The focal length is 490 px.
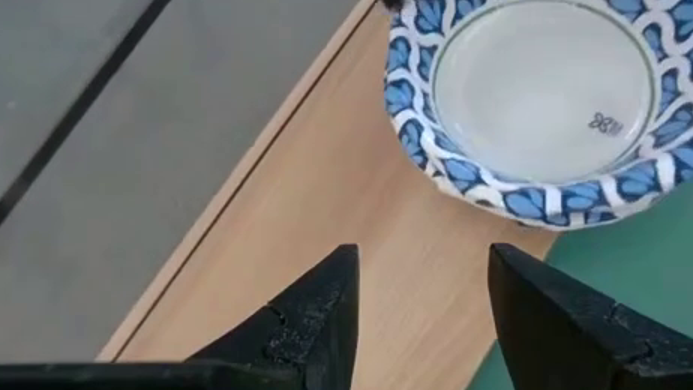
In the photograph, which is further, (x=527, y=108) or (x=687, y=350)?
(x=527, y=108)

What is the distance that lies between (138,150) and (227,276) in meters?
1.370

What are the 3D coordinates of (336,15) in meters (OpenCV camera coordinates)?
(-0.029, -0.560, 1.506)

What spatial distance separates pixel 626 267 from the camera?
0.985 feet

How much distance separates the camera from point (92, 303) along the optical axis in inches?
56.12

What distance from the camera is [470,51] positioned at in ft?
1.020

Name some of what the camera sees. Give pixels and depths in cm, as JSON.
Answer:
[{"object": "white bowl", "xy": [564, 78], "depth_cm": 29.1}, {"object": "bare plank", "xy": [390, 252], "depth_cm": 31.1}]

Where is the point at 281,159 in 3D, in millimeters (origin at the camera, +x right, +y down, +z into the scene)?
(-46, -26, 354)

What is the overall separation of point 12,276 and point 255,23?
42.90 inches

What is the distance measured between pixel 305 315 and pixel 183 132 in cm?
156.1

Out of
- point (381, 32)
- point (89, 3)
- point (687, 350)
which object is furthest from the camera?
point (89, 3)

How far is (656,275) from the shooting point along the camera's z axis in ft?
0.963

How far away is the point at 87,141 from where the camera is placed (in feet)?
5.422

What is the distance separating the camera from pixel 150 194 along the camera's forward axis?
1.494m

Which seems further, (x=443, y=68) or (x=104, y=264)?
(x=104, y=264)

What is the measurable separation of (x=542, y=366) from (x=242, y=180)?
31.1cm

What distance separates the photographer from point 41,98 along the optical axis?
1795 mm

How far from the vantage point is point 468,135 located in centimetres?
29.6
